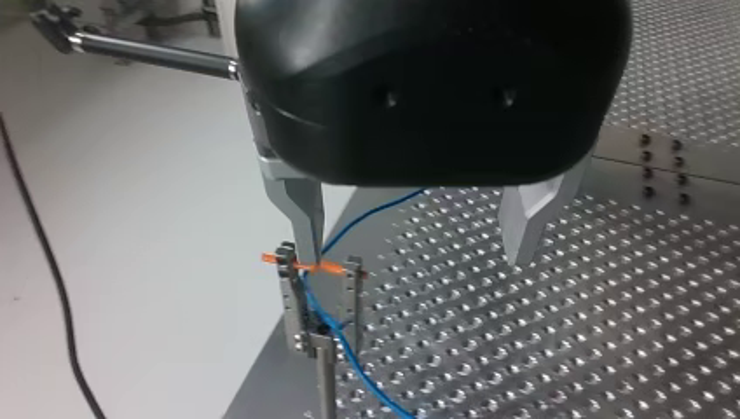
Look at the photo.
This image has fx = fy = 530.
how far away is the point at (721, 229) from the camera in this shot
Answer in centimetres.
Roughly 45.1 cm.
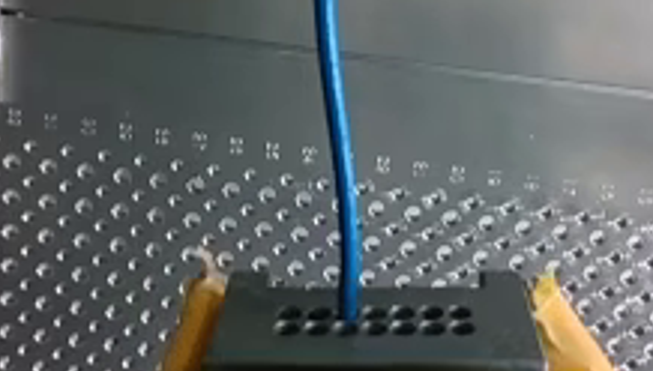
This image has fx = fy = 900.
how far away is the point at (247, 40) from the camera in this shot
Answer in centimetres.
Roughly 47.0 cm.
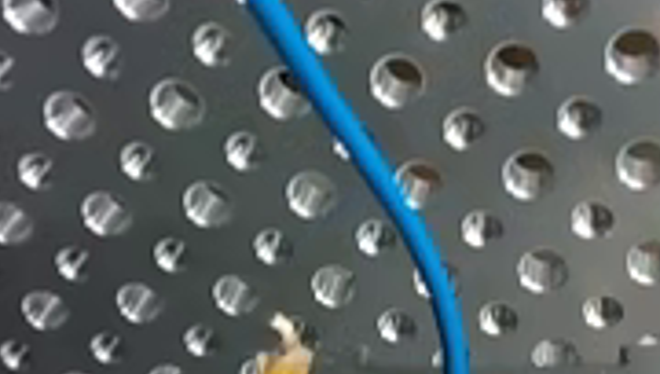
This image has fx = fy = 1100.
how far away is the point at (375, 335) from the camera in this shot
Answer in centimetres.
Roughly 21.6 cm.
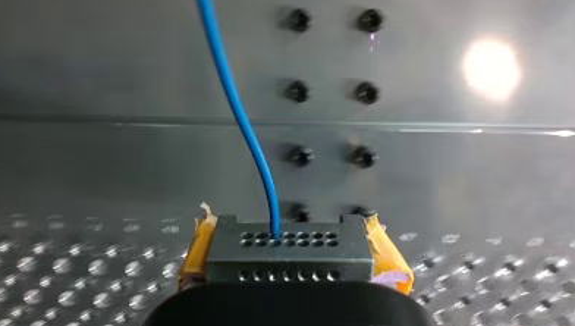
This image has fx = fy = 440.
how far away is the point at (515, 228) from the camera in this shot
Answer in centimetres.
Roughly 21.2 cm.
